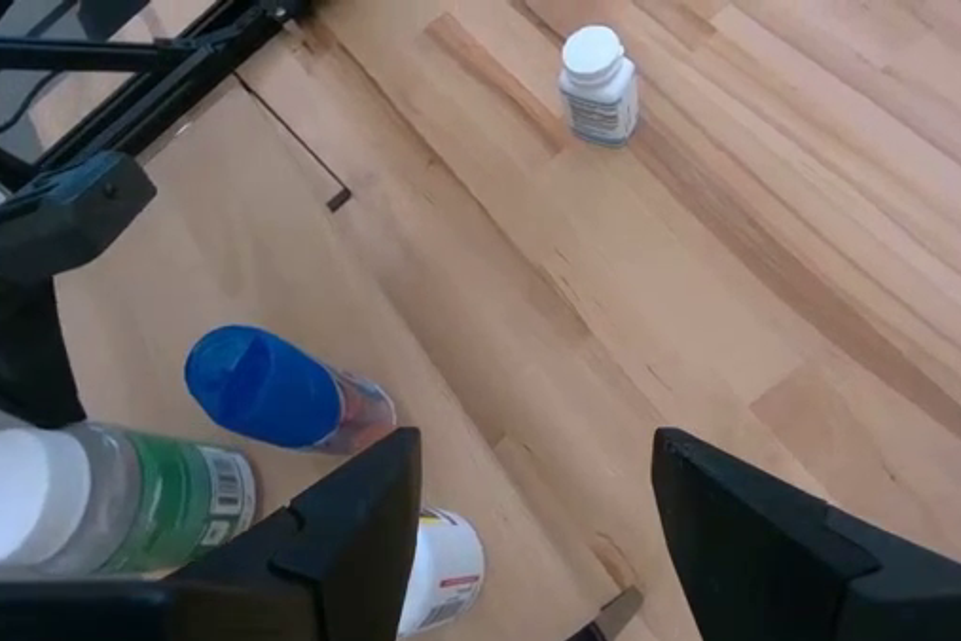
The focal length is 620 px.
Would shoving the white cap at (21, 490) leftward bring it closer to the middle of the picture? no
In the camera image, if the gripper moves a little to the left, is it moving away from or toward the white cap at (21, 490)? toward
